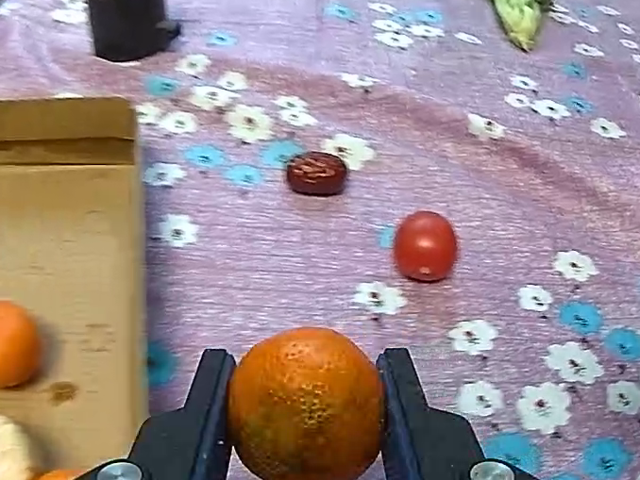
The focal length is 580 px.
If the two were slid sideways, each keeping its distance from the camera, until they overlapped in the picture, which of the orange tangerine at 304,410 or the small tomato at 424,244 would be partly hidden?

the small tomato

Would a left-to-right scan of this photo reach the orange tangerine at 304,410 before the dark jar at 127,12?

no

If you cut the photo vertically between the small tomato at 424,244 and the dark jar at 127,12, would the dark jar at 127,12 be on the right-hand piece?

no

To bring the camera into contact with one of the orange tangerine at 304,410 or the dark jar at 127,12, which needs more travel?

the dark jar

Which direction, left or right from the camera's perspective, does the small tomato at 424,244 travel if someone pushes it directly away from the orange tangerine at 304,410?

right

If the small tomato at 424,244 and the dark jar at 127,12 were slid sideways until both sat on one line of sight from the camera, which would be hidden behind the other, the dark jar at 127,12 or the small tomato at 424,244?

the dark jar

